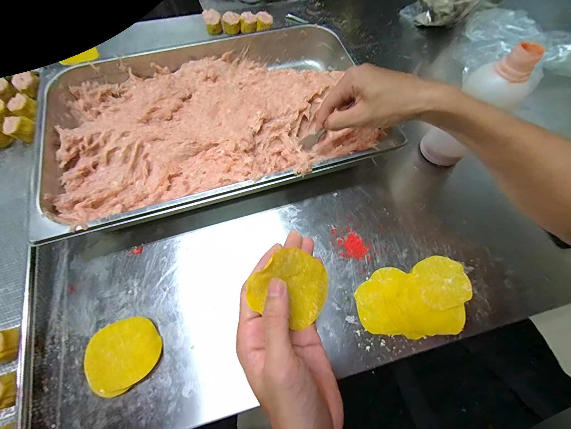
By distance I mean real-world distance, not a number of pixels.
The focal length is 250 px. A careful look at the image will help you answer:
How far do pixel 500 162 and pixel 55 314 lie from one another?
0.587m

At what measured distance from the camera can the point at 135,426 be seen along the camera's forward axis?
28.6 cm

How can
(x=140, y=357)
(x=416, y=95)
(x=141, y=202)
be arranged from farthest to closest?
(x=141, y=202) > (x=140, y=357) > (x=416, y=95)

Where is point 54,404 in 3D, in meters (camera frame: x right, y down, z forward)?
(-0.279, 0.229, 0.297)

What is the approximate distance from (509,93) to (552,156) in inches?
4.33

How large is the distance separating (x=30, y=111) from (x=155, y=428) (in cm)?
55.2

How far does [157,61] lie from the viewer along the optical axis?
0.455 m

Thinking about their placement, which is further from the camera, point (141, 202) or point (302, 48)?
point (302, 48)

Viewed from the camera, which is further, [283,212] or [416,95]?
[283,212]

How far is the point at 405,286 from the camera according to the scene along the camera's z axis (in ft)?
1.116

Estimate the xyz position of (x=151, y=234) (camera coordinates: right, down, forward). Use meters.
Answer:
(-0.205, 0.030, 0.376)

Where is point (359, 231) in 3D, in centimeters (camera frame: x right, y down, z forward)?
(11.5, 2.6, 38.2)

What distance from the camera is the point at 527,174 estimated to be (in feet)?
0.862

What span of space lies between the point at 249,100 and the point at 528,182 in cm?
39.7

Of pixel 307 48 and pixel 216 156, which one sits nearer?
pixel 216 156

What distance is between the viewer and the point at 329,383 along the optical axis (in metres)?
0.216

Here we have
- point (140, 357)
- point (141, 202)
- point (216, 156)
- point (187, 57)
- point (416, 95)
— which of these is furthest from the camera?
point (187, 57)

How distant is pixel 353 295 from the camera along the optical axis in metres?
0.339

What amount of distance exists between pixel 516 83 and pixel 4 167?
2.521ft

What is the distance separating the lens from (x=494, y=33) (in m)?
0.587

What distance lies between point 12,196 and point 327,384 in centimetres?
53.6

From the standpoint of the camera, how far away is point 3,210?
38.0 cm

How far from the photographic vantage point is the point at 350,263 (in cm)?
36.1
